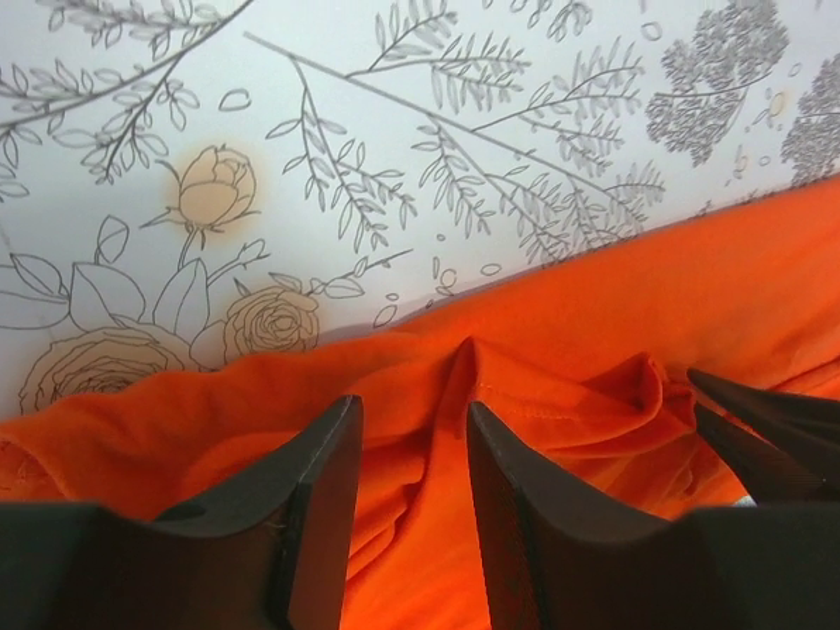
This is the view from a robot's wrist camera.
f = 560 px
Operator: lateral offset of the orange-red fabric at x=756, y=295 from the end effector's fingertips. (Unit: cm)
Robot: 16.5 right
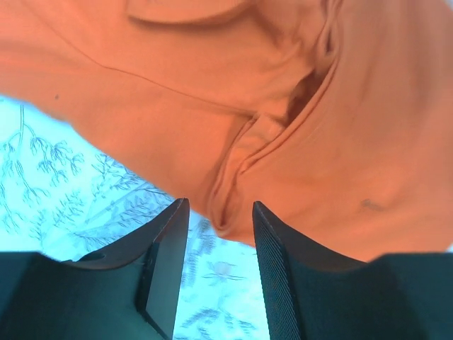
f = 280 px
Operator: lateral offset of the orange-red fabric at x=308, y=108 from the end effector's fingertips. (Unit: cm)
Robot: 5.9 right
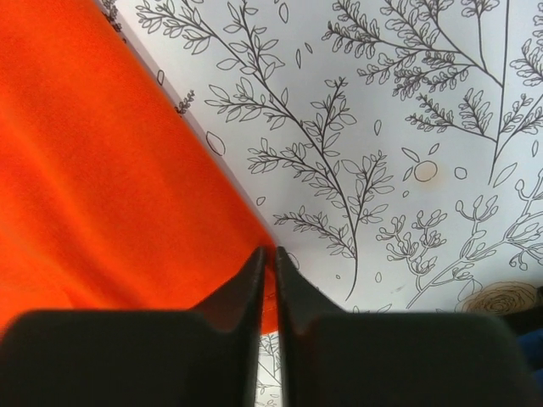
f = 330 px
Operator: lateral offset of the orange-red fabric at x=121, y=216 from the end effector's fingertips. (Unit: cm)
Robot: 6.2 left
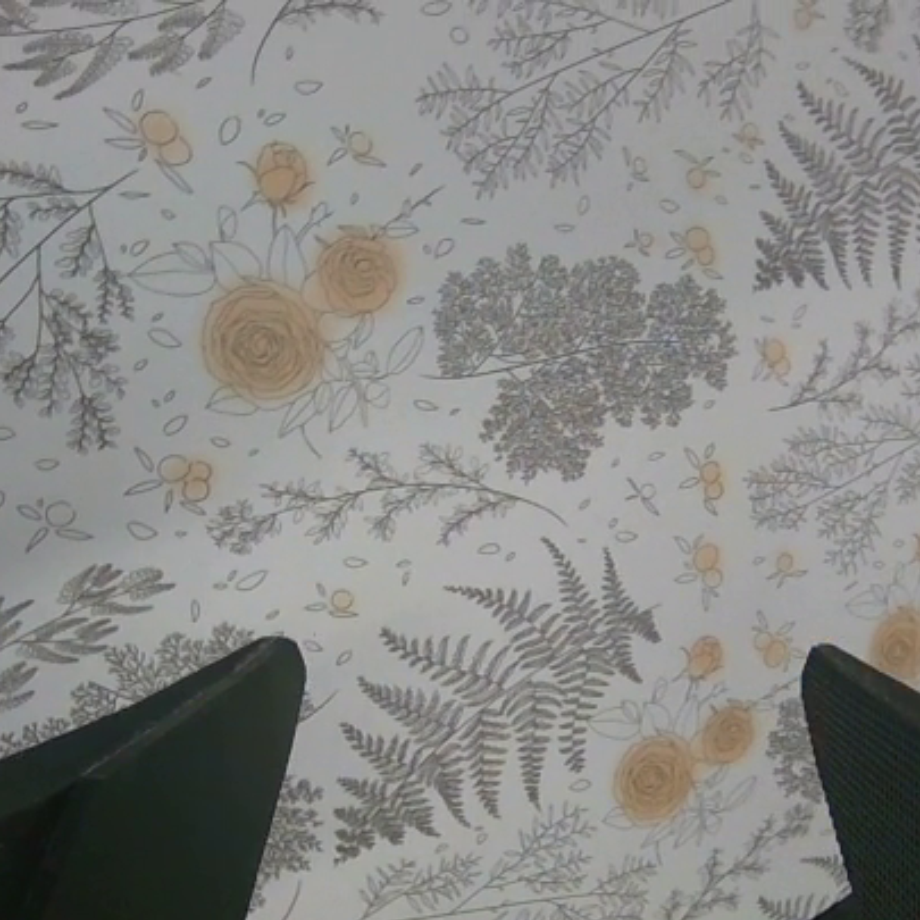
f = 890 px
Operator: lateral offset of the floral cloth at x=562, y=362 from the end effector's fingertips. (Unit: cm)
Robot: 0.4 right
